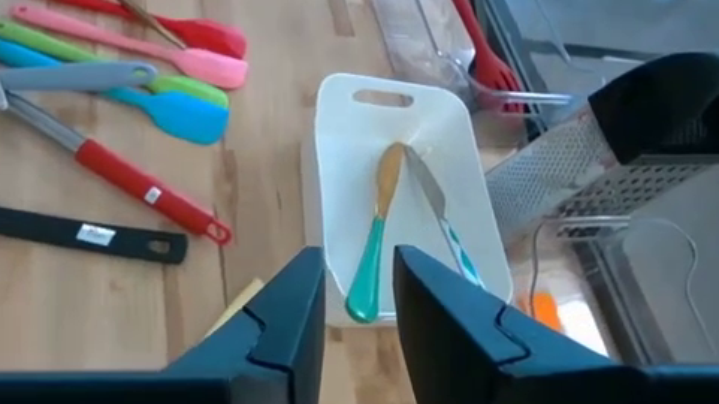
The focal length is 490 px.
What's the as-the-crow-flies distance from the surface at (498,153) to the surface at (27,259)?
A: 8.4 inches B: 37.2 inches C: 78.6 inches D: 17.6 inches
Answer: D
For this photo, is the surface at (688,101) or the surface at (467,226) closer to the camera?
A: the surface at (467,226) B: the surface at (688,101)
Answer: B
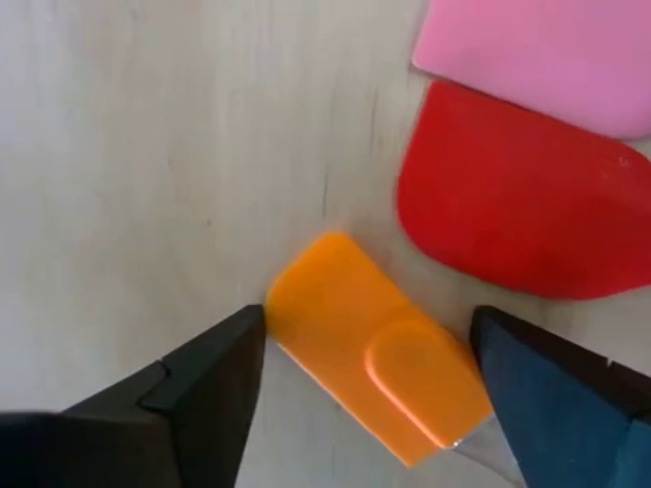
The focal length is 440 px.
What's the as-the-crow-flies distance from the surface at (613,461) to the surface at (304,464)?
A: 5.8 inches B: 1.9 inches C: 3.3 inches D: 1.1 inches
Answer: C
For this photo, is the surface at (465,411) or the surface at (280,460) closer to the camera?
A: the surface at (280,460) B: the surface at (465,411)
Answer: B
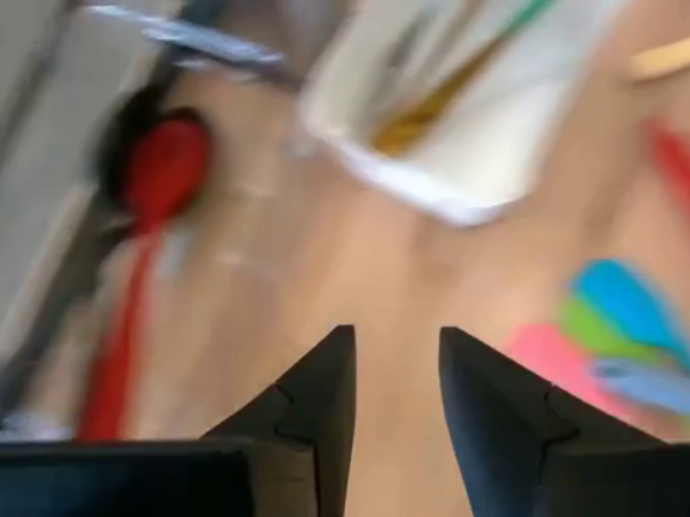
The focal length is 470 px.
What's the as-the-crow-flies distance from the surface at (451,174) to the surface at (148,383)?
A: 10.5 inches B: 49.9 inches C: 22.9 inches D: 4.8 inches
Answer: A
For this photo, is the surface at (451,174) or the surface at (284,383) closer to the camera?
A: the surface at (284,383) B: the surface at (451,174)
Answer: A
